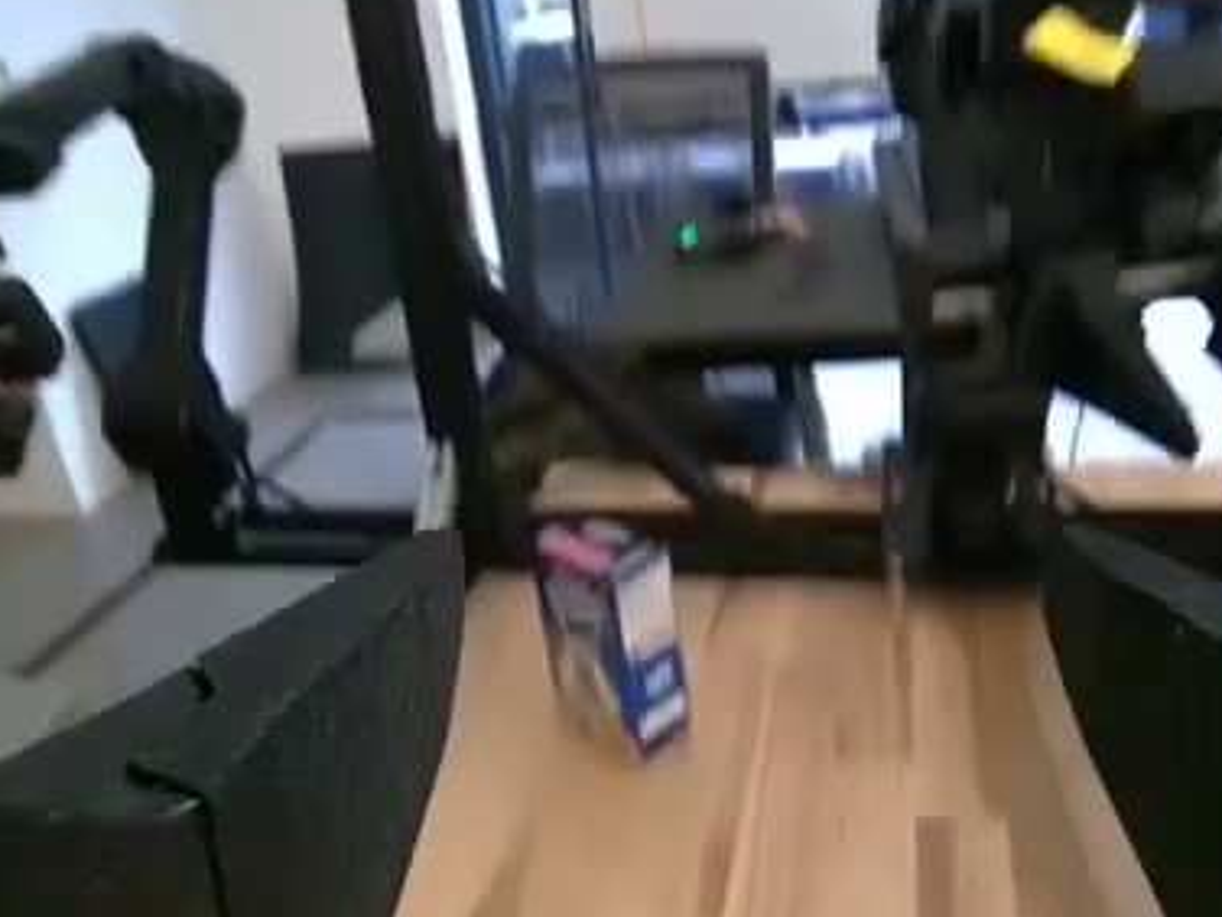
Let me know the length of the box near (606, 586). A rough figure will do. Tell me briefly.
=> around 132 millimeters
